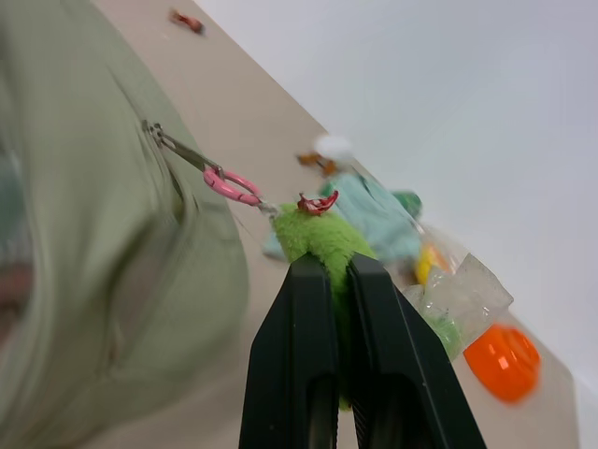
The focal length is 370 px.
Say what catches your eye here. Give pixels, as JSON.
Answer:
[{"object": "pink ring", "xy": [232, 185]}]

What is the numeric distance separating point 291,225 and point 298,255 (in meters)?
0.011

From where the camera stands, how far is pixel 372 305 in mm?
70

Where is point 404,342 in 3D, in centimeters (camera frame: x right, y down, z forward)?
(1.9, 2.1, 6.4)

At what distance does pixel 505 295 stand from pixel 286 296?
10.2cm

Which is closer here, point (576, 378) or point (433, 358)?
point (433, 358)

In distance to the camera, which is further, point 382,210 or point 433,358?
point 382,210

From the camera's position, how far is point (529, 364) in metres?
0.443

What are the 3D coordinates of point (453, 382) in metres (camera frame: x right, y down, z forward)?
(0.026, 0.026, 0.061)

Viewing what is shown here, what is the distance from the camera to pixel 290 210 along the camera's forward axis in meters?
0.111

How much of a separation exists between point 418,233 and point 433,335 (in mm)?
428

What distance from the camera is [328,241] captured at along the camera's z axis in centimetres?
9.3

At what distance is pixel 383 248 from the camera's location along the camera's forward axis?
440mm

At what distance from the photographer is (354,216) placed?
448 millimetres

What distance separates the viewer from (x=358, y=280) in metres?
0.077

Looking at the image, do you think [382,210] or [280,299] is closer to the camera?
[280,299]

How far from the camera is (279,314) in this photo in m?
0.071

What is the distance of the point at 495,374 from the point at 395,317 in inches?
18.07
